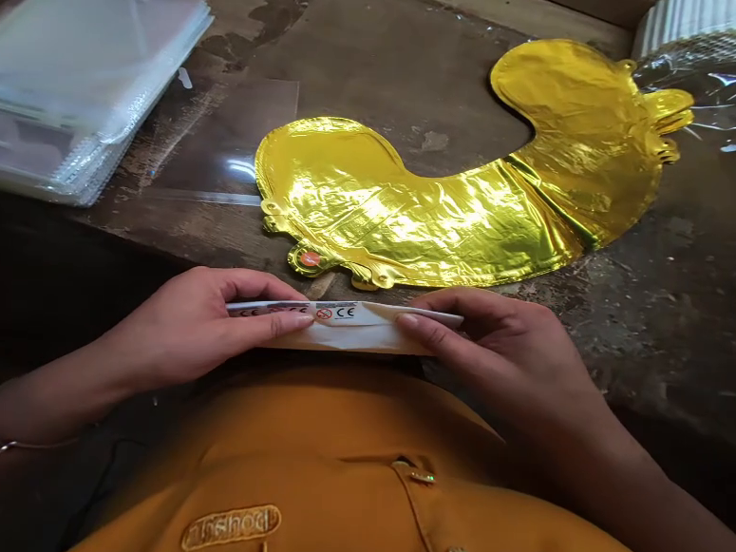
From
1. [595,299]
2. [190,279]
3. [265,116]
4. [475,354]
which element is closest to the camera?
[190,279]

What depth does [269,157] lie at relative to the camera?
0.243 metres

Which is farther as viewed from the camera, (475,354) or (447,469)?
(447,469)

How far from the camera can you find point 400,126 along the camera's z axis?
302mm

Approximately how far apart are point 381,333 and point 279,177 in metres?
0.185

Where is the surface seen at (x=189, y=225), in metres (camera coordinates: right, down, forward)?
(-0.146, -0.055, 0.220)

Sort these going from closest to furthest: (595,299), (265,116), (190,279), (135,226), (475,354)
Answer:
(190,279) < (475,354) < (135,226) < (265,116) < (595,299)

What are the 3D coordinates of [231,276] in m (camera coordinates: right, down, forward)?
(-0.080, 0.001, 0.165)

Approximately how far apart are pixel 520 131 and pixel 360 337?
1.069 feet

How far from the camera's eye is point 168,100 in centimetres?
23.1

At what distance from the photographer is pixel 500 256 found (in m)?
0.291

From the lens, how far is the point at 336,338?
8.08 inches

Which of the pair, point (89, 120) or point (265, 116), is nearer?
point (89, 120)

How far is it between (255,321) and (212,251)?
0.104 meters

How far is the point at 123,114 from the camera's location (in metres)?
0.180

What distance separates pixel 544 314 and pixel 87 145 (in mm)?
329

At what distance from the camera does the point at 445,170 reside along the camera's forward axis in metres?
0.308

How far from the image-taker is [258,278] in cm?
17.6

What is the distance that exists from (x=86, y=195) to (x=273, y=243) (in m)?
0.152

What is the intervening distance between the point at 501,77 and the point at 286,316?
399 millimetres

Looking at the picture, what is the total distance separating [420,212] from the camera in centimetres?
28.3

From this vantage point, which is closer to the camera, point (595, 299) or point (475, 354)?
point (475, 354)

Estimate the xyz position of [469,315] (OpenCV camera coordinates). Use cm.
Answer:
(5.7, 3.1, 19.8)
